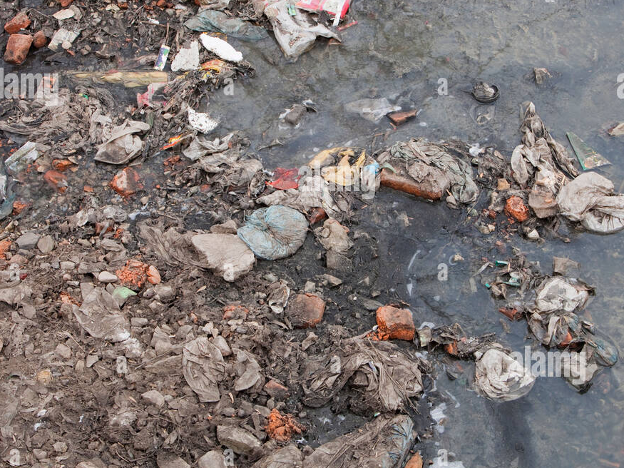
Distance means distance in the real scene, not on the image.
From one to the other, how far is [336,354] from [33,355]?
6.31 feet

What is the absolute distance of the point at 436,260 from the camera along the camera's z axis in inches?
187

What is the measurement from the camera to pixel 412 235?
4871mm

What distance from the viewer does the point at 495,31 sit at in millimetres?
5918

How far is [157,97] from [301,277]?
2192 mm

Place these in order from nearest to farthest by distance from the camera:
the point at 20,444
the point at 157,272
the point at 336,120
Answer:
the point at 20,444, the point at 157,272, the point at 336,120

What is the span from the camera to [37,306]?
173 inches

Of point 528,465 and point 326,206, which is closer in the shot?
point 528,465

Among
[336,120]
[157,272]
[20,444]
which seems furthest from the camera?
[336,120]

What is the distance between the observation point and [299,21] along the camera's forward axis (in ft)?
19.4

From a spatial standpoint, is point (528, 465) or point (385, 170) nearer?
point (528, 465)

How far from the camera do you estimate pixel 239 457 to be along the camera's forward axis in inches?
155

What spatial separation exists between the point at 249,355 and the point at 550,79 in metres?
3.57

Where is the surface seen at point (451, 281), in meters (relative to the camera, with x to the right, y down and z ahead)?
(1.02, 0.35, 4.67)

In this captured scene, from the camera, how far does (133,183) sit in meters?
5.16

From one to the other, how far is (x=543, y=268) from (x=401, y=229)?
108cm

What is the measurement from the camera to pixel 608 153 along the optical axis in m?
5.16

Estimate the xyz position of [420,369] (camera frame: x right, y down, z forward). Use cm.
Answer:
(73, 90, 432)

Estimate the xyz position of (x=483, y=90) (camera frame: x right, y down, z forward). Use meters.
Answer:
(1.48, -1.24, 5.48)

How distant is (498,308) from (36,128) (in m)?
4.00

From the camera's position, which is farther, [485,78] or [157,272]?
[485,78]

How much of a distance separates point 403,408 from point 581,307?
1.47 metres

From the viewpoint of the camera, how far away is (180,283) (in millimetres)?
4545
